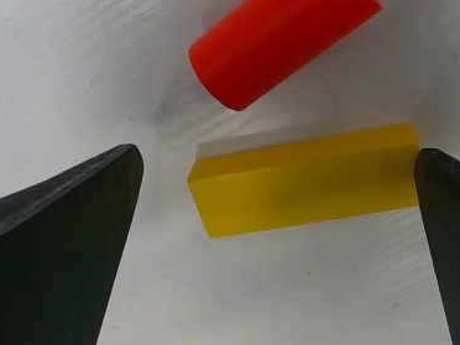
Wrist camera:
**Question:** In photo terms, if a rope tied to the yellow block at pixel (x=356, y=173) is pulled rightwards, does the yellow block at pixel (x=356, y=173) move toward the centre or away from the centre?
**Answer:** Away from the centre

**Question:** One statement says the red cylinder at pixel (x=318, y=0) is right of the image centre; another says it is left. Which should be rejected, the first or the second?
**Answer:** The second

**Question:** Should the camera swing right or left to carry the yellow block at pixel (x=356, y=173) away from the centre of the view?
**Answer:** Left

